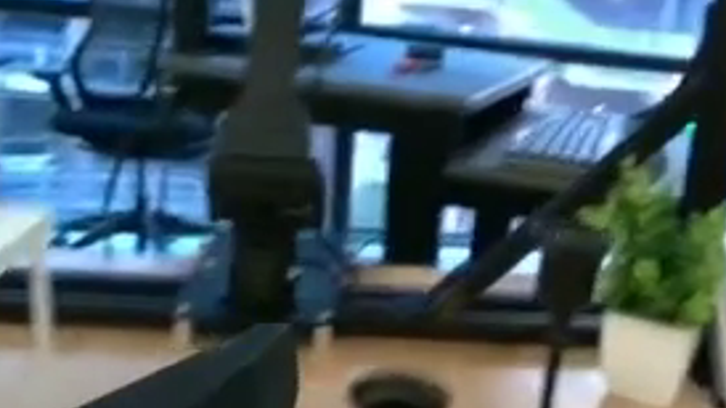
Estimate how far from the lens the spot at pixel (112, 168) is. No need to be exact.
3.3 m

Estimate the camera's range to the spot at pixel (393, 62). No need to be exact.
1.3 m

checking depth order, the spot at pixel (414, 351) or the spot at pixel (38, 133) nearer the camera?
the spot at pixel (414, 351)

